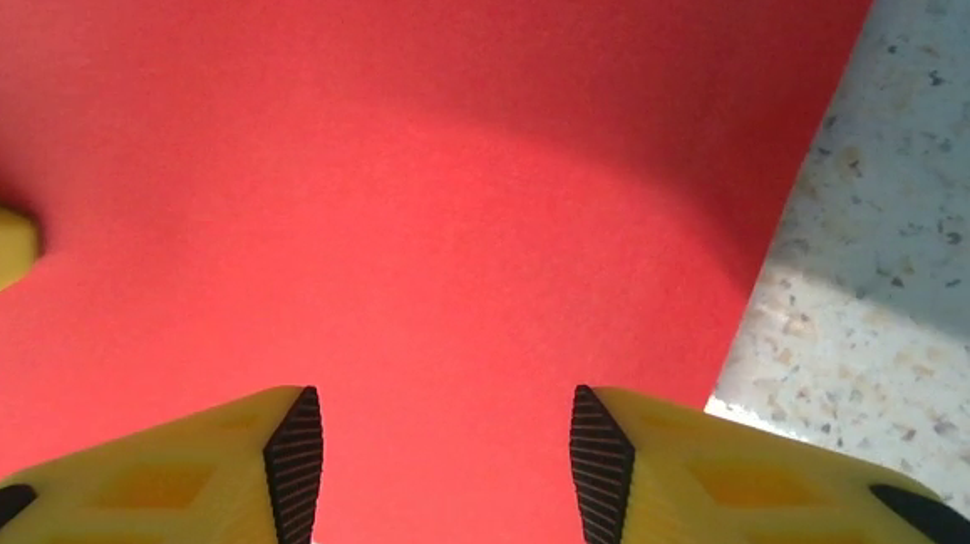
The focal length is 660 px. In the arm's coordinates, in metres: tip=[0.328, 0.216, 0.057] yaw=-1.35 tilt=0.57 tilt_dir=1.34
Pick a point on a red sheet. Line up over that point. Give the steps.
Red sheet: at (384, 106)
Where the gripper would land: (555, 307)
Error right in the picture ≈ -0.035 m
Error up in the picture ≈ 0.039 m
Picture right, in the arm's axes = (cos(yaw), sin(yaw)) = (cos(-1.35), sin(-1.35)) = (0.219, -0.976)
Picture up, in the arm's axes = (-sin(yaw), cos(yaw)) = (0.976, 0.219)
Move = error right × picture right + error up × picture up = -0.035 × (0.219, -0.976) + 0.039 × (0.976, 0.219) = (0.030, 0.043) m
Target = tip + move = (0.328, 0.216) + (0.030, 0.043) = (0.358, 0.259) m
Length of the move = √(0.030² + 0.043²) = 0.052 m
Lined up already (within 0.02 m)? 0.052 ≥ 0.02, so no
